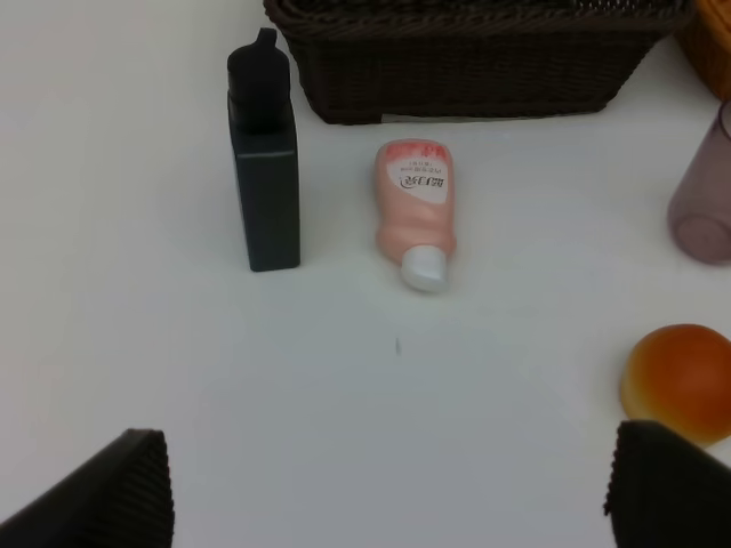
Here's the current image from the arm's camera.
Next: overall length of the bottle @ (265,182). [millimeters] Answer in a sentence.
I'd guess 141 mm.

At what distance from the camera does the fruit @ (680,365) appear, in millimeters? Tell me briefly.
Roughly 366 mm from the viewpoint.

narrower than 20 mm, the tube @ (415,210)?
no

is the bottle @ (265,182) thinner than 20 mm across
no

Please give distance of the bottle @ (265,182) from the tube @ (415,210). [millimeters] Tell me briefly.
Somewhere around 109 mm.

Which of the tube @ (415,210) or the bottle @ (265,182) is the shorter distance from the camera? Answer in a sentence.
That's the bottle.

